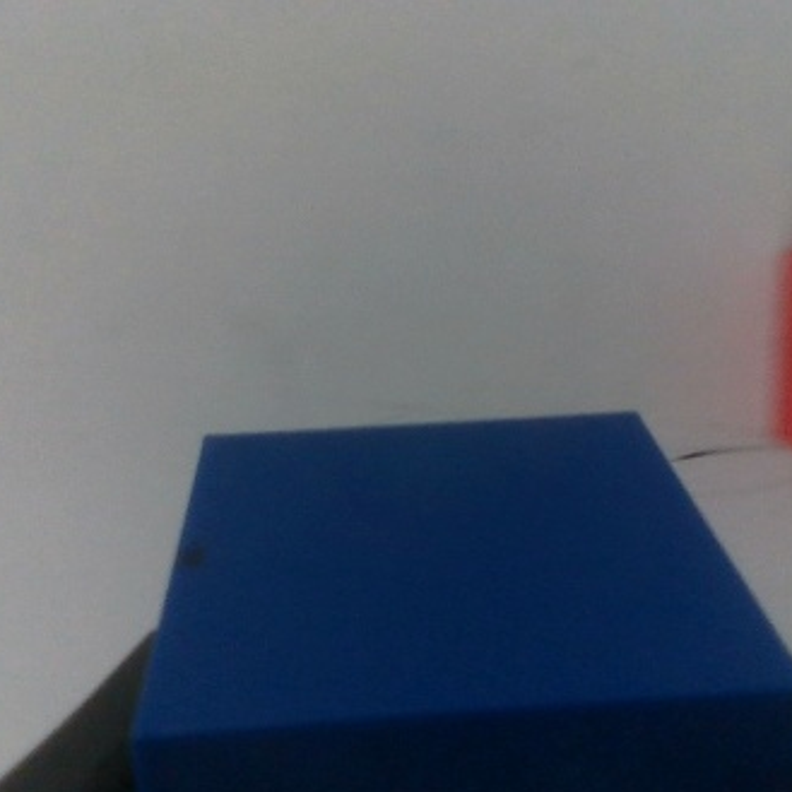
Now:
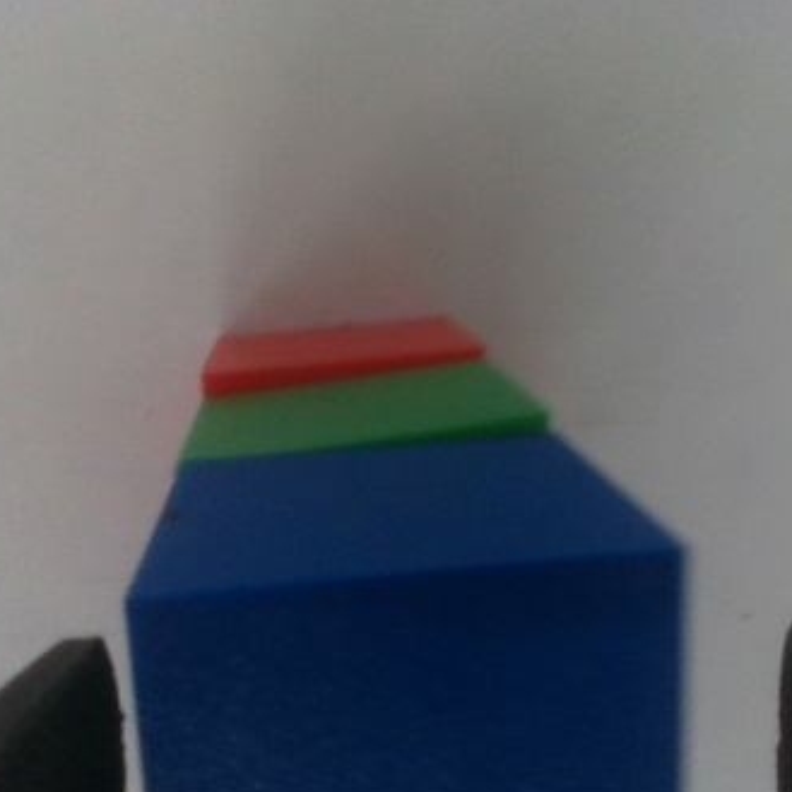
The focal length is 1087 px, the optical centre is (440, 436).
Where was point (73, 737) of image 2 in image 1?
on the gripper
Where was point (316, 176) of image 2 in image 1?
out of view
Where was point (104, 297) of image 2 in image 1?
[702, 193]
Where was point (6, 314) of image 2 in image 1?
[625, 204]
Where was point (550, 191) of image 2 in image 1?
out of view
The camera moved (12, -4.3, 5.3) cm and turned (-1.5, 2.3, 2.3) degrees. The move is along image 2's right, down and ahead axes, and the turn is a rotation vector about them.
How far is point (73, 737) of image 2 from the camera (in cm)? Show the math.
Match in image 1: it moves with the camera, so can't triangulate
Estimated depth ≈ 10.3 cm
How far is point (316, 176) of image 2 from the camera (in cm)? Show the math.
Match in image 1: out of view, so can't triangulate
Estimated depth ≈ 22.4 cm
